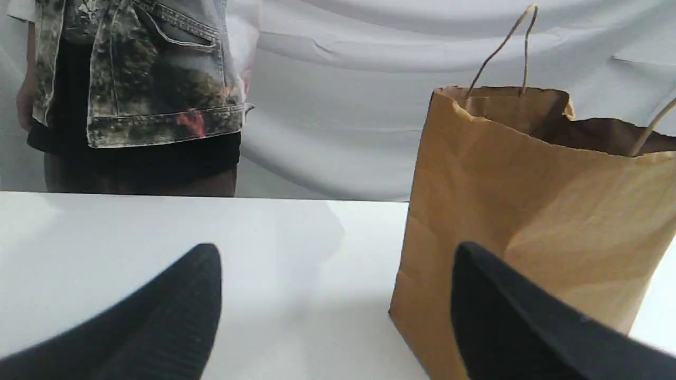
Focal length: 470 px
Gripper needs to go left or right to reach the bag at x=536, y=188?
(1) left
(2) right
(2)
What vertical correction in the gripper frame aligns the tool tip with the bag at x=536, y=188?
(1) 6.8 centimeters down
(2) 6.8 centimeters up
(1)
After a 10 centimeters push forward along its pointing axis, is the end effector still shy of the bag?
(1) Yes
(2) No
(1)
